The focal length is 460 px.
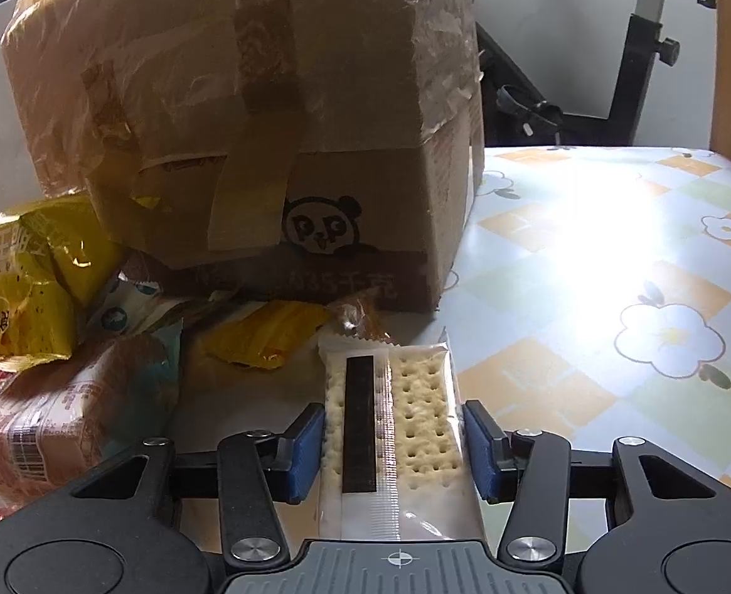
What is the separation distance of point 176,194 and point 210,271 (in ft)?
0.18

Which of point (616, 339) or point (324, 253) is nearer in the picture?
point (616, 339)

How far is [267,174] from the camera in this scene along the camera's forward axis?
18.2 centimetres

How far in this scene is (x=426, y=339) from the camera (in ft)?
0.74

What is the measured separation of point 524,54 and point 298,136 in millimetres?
1339

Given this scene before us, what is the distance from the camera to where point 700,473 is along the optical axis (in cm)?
6.6

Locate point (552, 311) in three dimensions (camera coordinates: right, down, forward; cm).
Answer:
(9.5, 0.7, 22.6)

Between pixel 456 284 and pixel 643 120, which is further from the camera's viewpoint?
pixel 643 120

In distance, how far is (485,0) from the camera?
1.24m

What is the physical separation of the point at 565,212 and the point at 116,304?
12.17 inches

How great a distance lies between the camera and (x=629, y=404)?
167 millimetres

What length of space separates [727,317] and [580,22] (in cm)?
118.1

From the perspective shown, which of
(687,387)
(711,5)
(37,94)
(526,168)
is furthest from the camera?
(711,5)

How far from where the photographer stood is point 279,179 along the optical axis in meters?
0.18

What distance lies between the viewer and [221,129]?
0.21 meters

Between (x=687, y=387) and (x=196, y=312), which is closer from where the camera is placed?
(x=687, y=387)

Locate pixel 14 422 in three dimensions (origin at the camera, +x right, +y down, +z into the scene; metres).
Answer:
(-0.141, 0.049, 0.144)

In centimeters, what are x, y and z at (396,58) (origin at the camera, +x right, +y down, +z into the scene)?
(1.1, -9.7, 17.3)

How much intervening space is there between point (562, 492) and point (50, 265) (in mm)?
220

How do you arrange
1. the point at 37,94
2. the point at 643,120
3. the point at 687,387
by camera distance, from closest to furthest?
1. the point at 687,387
2. the point at 37,94
3. the point at 643,120

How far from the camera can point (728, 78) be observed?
37.2cm

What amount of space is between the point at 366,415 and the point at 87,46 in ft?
0.81

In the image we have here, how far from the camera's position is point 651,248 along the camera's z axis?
0.848 ft
